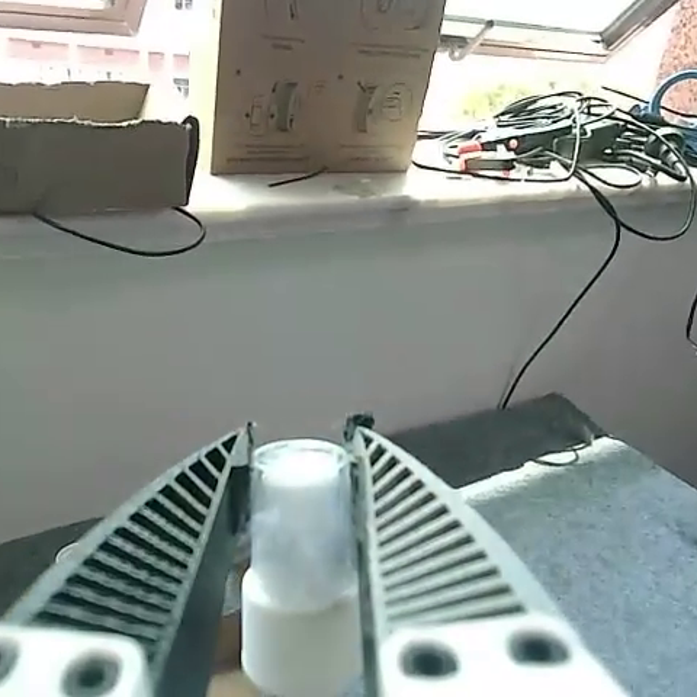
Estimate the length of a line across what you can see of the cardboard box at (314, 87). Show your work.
True size ≈ 18.0 cm
Opposite edges: (192, 87), (426, 87)
Size in the image = 426 − 192 = 234 px
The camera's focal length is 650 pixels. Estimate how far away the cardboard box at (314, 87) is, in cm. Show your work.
Depth = focal length × true size ÷ size in the image = 650 × 18.0 ÷ 234 = 50.0 cm
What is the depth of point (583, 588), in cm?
51.3
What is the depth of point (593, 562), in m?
0.540
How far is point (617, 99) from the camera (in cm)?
74.3
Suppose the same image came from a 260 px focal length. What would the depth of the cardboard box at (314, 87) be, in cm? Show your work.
Depth = focal length × true size ÷ size in the image = 260 × 18.0 ÷ 234 = 20.0 cm
